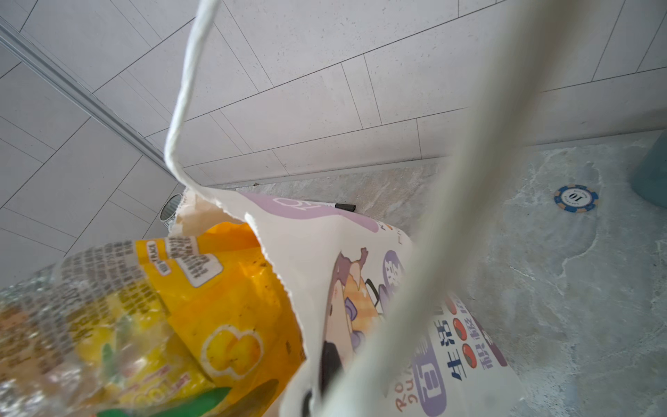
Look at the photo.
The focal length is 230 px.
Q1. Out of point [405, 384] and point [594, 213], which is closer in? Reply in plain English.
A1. Pretty sure it's point [405, 384].

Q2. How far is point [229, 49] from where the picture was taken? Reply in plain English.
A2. About 39.9 cm.

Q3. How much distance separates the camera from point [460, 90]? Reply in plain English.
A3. Maybe 35.3 cm.

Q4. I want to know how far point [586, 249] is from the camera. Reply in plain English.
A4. Its depth is about 27.9 cm.

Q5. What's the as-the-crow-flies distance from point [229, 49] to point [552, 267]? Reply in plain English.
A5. roughly 55.9 cm

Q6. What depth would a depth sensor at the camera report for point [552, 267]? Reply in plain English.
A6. That's 28.4 cm.

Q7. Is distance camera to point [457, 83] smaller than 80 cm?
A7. Yes.

